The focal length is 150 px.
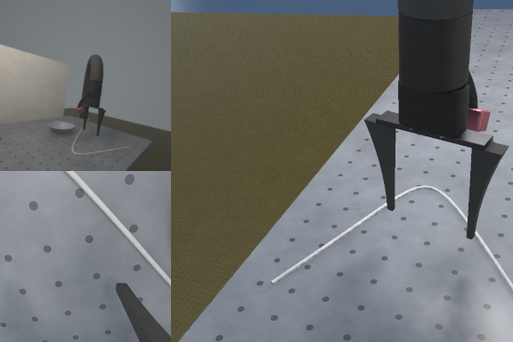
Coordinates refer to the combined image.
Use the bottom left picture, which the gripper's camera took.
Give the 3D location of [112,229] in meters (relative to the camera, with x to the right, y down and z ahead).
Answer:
(0.023, -0.024, 0.137)

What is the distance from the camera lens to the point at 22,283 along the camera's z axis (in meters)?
0.15

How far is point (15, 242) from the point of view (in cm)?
13.2

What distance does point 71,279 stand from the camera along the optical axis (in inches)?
6.04

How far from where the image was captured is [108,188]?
124 mm

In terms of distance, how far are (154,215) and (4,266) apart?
14.7 cm

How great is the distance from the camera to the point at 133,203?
0.429 feet

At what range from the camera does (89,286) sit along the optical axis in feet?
0.52

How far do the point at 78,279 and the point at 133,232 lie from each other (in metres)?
0.07

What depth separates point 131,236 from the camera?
0.450 ft

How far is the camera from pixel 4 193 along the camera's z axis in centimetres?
11.6

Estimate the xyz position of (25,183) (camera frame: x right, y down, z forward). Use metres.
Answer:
(-0.048, -0.059, 0.115)

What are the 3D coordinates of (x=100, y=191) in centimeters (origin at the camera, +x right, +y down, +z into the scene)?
(1.2, -5.3, 12.4)

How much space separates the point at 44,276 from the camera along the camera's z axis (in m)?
0.15
